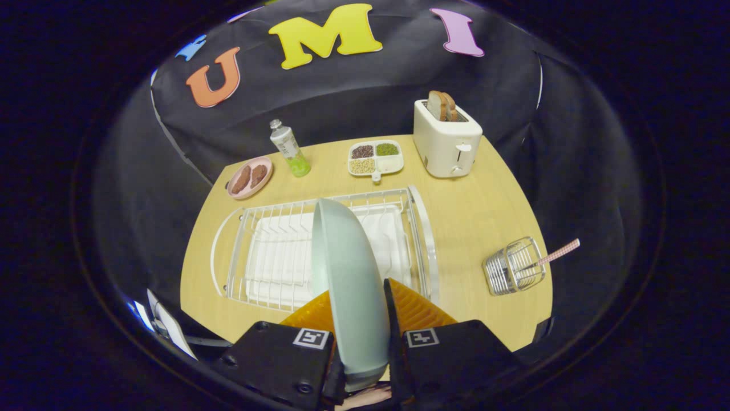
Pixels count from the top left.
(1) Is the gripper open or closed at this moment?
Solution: The gripper is closed on a pale teal, bowl-like object.
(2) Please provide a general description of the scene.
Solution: A light wooden table holds a white dish rack, a white toaster with bread in it, a bottle with a green lower part, a pink plate with brown items, a white divided tray and a wire basket. Dark fabric surrounds the table, and large colourful letters are attached to it at the back.
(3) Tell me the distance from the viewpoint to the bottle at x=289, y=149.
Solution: 44.2 cm
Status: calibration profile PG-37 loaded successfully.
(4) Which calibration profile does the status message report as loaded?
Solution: Profile PG-37
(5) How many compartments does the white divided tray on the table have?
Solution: The white divided tray has four compartments.
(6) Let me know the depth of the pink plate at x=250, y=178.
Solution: 57.4 cm
